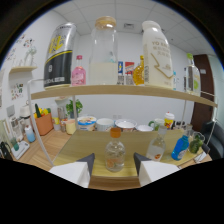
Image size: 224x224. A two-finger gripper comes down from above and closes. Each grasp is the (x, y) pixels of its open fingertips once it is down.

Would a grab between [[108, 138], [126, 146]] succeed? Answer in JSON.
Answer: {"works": true}

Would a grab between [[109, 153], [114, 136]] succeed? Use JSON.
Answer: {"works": true}

